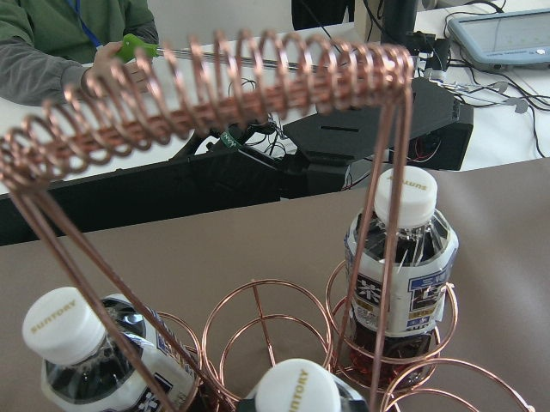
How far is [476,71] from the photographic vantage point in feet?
2.74

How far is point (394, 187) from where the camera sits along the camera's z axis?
0.374 ft

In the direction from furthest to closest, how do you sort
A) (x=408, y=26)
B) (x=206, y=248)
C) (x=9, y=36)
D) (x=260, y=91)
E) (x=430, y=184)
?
1. (x=9, y=36)
2. (x=408, y=26)
3. (x=206, y=248)
4. (x=430, y=184)
5. (x=260, y=91)

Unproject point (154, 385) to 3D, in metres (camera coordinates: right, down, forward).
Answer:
(-0.044, 0.065, 0.145)

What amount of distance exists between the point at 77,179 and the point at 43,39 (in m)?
0.78

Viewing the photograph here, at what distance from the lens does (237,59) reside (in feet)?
0.32

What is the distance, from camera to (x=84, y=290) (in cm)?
10.8

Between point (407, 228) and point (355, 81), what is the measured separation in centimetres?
13.6

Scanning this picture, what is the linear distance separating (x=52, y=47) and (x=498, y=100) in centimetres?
109.7

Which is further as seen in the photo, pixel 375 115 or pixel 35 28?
pixel 35 28

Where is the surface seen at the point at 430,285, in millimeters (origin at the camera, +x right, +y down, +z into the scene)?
(86, 43, 220)

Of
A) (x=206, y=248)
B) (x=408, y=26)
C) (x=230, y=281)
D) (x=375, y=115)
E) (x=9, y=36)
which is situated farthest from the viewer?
(x=9, y=36)

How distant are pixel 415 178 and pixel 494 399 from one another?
240 mm

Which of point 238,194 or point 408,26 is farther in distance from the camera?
point 408,26

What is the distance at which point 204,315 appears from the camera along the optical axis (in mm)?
403

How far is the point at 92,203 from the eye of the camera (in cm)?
50.8

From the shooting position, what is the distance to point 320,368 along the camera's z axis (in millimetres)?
151

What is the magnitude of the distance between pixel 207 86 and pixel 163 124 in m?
0.01

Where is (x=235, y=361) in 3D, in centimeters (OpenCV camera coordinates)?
(-3.6, 14.2, 36.8)

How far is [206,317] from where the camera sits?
1.316 ft

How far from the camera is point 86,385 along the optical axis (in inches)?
7.26

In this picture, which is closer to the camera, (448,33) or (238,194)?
(238,194)

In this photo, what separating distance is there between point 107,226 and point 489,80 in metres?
0.77
